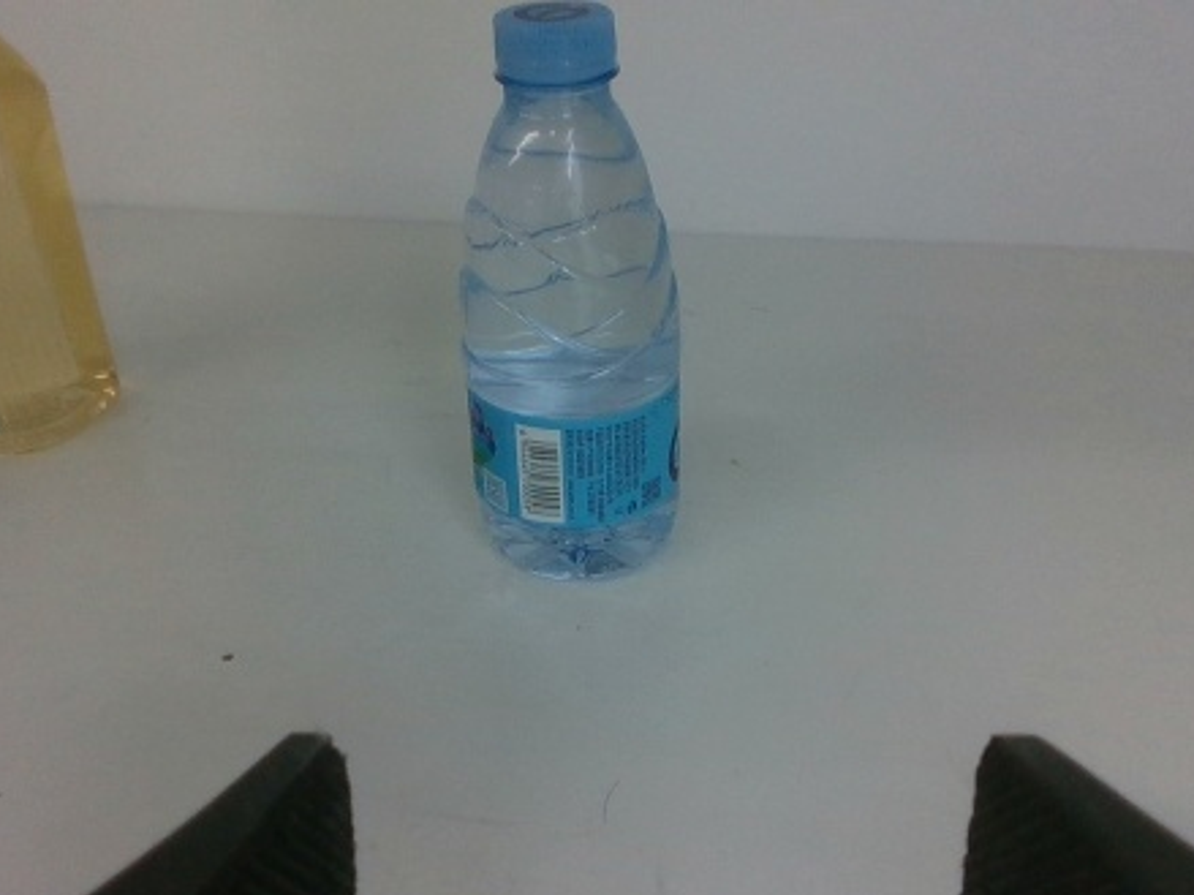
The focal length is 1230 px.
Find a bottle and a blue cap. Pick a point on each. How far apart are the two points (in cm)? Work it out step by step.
Bottle: pixel (564, 276), depth ≈ 33.2 cm
Blue cap: pixel (564, 39), depth ≈ 31.0 cm
Offset across the image ≈ 5.6 cm
Depth offset = 33.2 - 31.0 = 2.2 cm
Total distance = sqrt(offset across the image^2 + depth offset^2) = sqrt(5.6^2 + 2.2^2) = 6.0 cm
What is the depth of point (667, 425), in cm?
37.2
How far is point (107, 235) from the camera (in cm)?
64.3
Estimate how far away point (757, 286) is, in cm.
58.7
